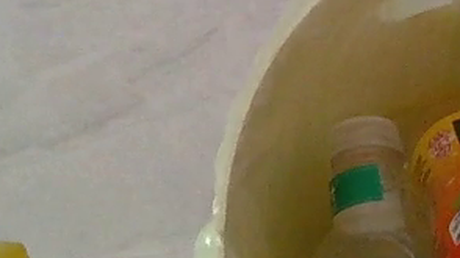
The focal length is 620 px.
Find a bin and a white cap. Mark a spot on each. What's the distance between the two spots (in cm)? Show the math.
Bin: pixel (399, 30), depth ≈ 29.0 cm
White cap: pixel (354, 132), depth ≈ 30.9 cm
Gap in the image plane ≈ 5.5 cm
Depth gap = 30.9 − 29.0 = 1.9 cm
Straight-line distance = √(gap in the image plane² + depth gap²) = √(5.5² + 1.9²) = 5.8 cm
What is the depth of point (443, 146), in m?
0.271
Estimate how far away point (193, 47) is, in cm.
57.2
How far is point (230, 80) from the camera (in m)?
0.553
